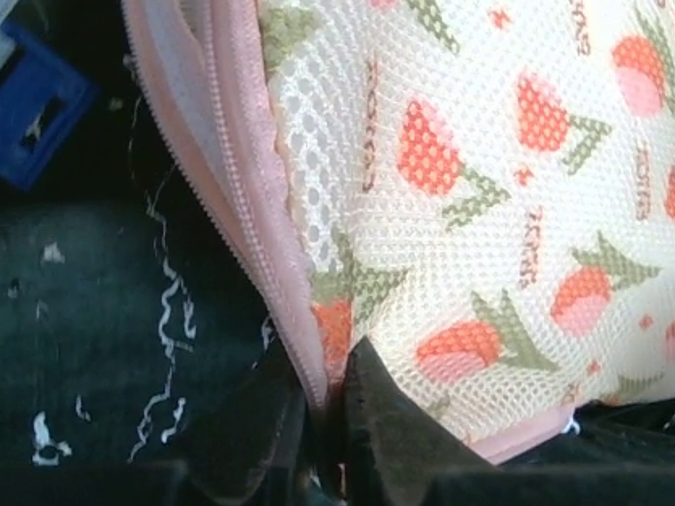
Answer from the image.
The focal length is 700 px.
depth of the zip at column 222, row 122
The zip at column 222, row 122 sits 4.7 in from the camera.
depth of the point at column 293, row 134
The point at column 293, row 134 sits 4.7 in from the camera.
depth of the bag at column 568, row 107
The bag at column 568, row 107 sits 7.2 in from the camera.
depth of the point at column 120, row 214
The point at column 120, row 214 sits 7.5 in from the camera.
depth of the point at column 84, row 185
The point at column 84, row 185 sits 7.2 in from the camera.
